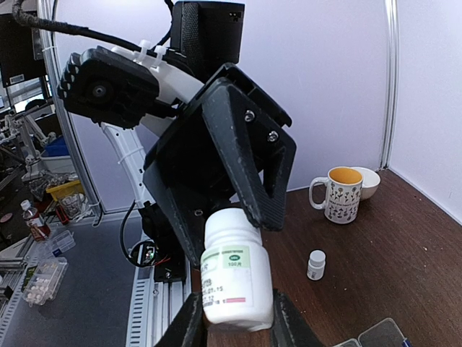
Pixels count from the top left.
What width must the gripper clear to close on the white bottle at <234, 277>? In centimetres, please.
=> 2.7
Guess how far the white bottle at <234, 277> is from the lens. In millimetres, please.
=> 81
